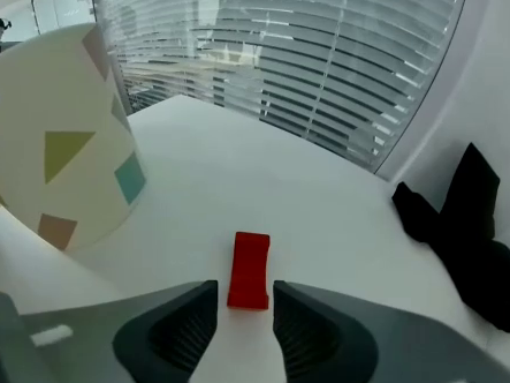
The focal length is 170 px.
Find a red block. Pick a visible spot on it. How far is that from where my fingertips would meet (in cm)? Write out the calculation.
Where the fingertips would meet: at (235, 275), depth ≈ 10.7 cm
Red block: at (248, 261), depth ≈ 14.8 cm
Ahead = object depth - fingertip depth = 14.8 - 10.7 = 4.1 cm
Right of the fingertips ≈ 0.9 cm
Down from the fingertips ≈ 0.7 cm
Total distance = √(ahead² + right² + down²) = √(4.1² + 0.9² + 0.7²) = 4.3 cm
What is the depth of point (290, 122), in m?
0.352
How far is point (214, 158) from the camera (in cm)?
25.7
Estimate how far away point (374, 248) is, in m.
0.178
